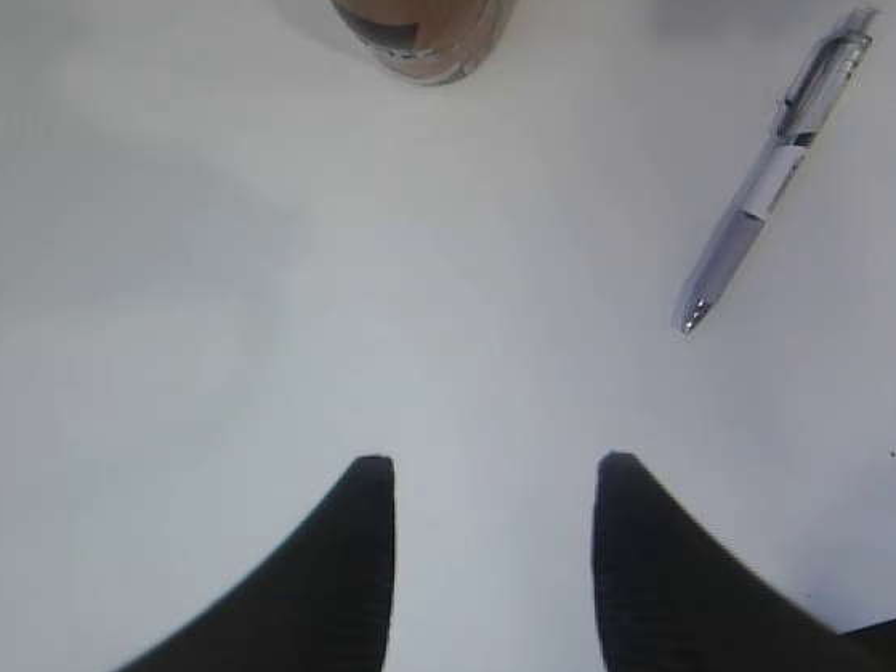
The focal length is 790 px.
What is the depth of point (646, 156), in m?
0.338
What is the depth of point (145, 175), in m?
0.359
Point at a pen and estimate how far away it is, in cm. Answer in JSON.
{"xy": [824, 77], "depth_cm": 32.1}
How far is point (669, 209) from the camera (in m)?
0.339
